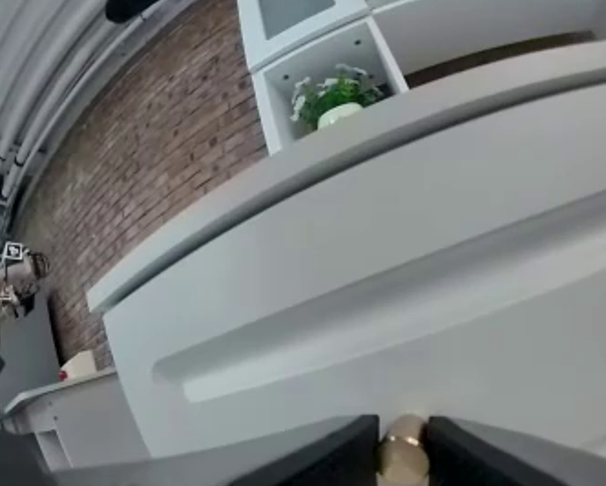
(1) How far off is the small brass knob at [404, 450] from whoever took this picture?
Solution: Around 0.081 metres.
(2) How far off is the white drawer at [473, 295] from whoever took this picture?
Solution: Around 0.090 metres.
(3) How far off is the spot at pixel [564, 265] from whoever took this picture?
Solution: Around 0.073 metres.
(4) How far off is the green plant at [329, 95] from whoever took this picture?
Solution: Around 0.584 metres.
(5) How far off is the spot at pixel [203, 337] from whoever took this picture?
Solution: Around 0.141 metres.
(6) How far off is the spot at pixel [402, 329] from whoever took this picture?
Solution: Around 0.101 metres.
